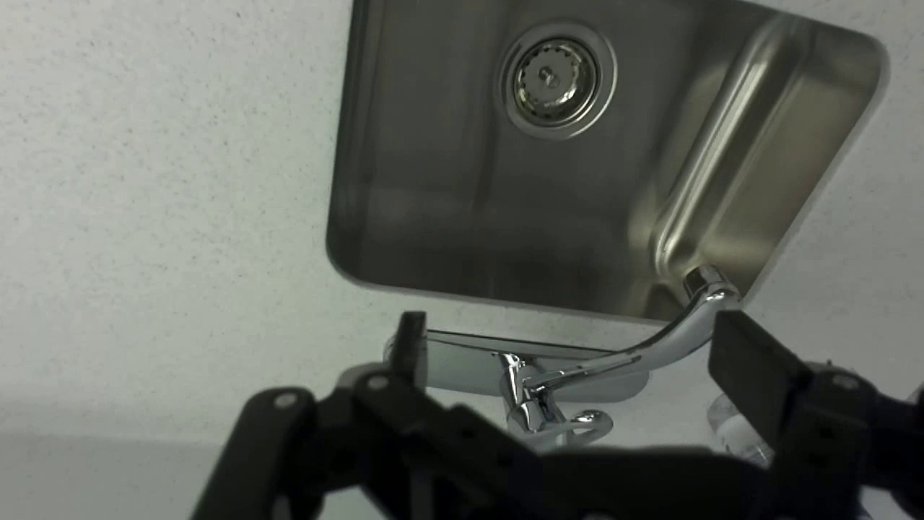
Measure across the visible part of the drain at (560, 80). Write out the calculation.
Real span ≈ 11.3 cm
Endpoints: (500, 80), (615, 80)
Apparent span = 615 - 500 = 115 px
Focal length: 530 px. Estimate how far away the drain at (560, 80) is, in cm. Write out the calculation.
Distance from the camera = focal length × real span / apparent span = 530 × 11.3 / 115 = 52.1 cm
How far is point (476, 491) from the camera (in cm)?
8.1
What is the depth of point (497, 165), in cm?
54.9
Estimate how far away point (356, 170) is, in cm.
52.5
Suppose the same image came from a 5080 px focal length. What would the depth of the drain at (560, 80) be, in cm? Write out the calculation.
Distance from the camera = focal length × real span / apparent span = 5080 × 11.3 / 115 = 499.2 cm
